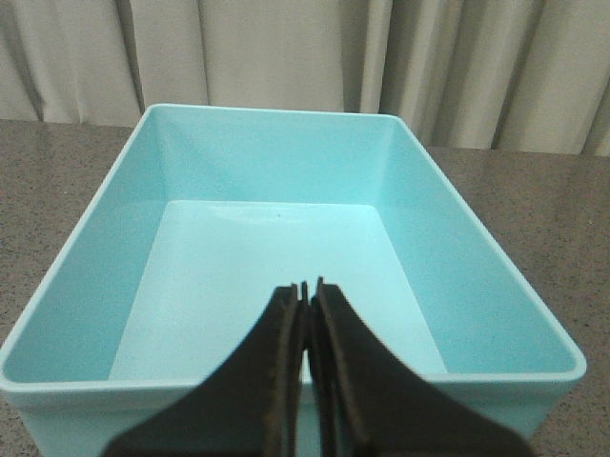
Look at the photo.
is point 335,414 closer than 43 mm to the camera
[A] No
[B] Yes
A
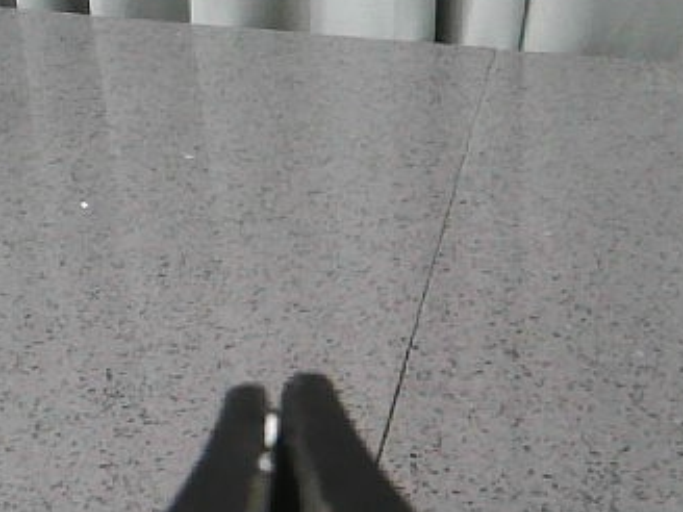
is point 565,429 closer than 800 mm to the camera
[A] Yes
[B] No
A
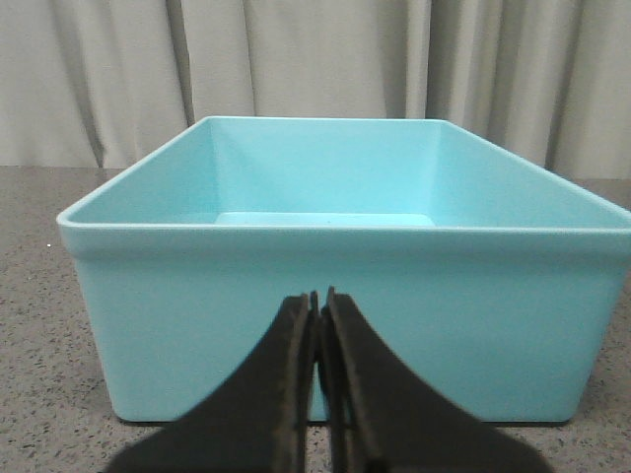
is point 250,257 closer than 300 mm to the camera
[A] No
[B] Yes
B
